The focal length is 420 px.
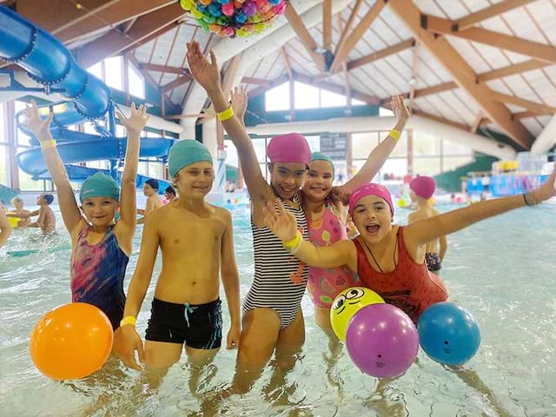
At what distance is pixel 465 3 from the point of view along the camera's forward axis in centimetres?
1016

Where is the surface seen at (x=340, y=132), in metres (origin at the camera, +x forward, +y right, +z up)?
(19.20, 2.85, 3.49)

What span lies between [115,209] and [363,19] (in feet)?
33.5

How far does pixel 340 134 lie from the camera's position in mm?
20328

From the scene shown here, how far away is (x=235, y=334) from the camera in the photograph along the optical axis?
2070 mm

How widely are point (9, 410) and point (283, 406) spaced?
1.30 metres

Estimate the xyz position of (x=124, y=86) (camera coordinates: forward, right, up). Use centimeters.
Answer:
(1545, -566, 450)

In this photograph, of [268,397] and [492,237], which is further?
[492,237]

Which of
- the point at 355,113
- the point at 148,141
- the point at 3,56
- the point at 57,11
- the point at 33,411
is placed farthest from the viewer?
the point at 355,113

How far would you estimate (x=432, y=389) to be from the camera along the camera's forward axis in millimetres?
2111

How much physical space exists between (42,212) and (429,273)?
674 centimetres

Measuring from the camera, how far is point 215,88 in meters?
1.90

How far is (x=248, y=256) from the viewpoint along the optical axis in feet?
20.4

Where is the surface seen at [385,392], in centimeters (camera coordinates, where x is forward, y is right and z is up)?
(210, 54, -92)

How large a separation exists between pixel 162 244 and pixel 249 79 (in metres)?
18.9

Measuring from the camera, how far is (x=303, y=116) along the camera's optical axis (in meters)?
21.2

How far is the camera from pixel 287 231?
188 cm

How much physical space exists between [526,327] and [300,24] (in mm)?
8508

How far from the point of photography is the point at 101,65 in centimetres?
1465

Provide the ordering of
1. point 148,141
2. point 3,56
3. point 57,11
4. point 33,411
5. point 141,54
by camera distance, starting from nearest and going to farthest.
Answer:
point 33,411 → point 3,56 → point 57,11 → point 148,141 → point 141,54

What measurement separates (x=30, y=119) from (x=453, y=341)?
2.56 metres

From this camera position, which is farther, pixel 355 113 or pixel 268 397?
pixel 355 113

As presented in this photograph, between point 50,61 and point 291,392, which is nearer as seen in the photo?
point 291,392
